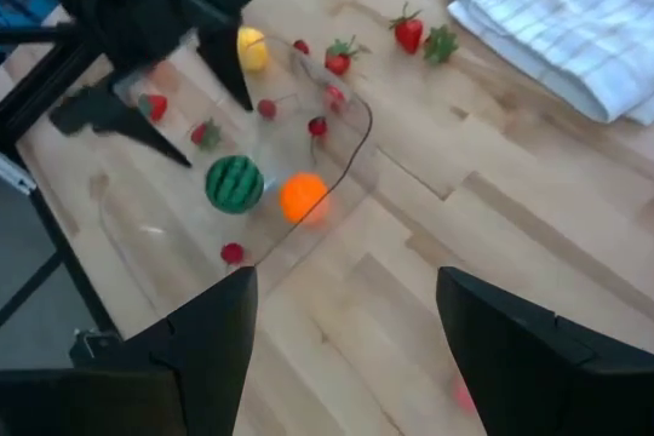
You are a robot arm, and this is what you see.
### Tell me the up/down offset of the strawberry at pixel (x=441, y=46) relative to the end effector's line of sight in the wrist image. No need to be exact.
Nudge it 8 cm up.

### Left of the end effector or right of it, where's the strawberry at pixel (x=441, y=46)?
Pretty sure it's right.

### How far forward of the tool tip is the strawberry at pixel (x=441, y=46), along the tool axis? No need to be exact.
Approx. 35 cm.

